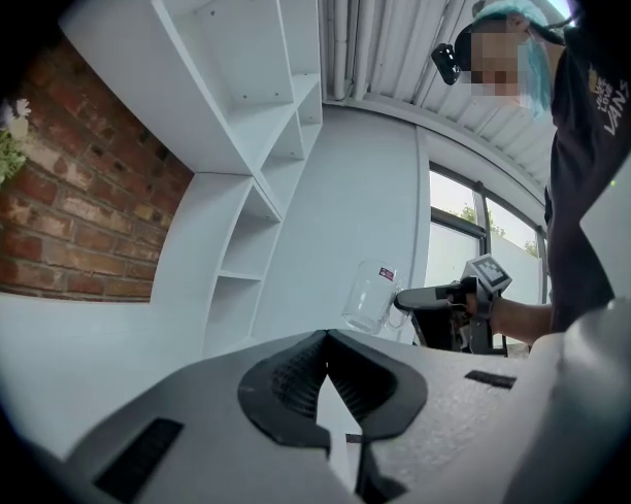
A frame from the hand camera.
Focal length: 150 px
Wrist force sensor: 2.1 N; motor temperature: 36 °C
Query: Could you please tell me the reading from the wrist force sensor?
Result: 2.1 N
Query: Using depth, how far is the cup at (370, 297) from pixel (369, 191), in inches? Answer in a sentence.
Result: A straight line from the cup at (370, 297) to pixel (369, 191) would be 39.0 inches long.
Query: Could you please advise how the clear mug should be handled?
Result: Please grip it gently but securely and avoid knocking it, as it may be breakable.
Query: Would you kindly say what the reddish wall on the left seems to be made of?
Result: Brick
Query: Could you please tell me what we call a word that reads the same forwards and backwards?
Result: A palindrome
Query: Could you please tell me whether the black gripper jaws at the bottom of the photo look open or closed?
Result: Closed or nearly closed
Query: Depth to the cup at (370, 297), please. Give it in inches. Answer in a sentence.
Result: Measured from the camera, the cup at (370, 297) is 8.8 inches away.
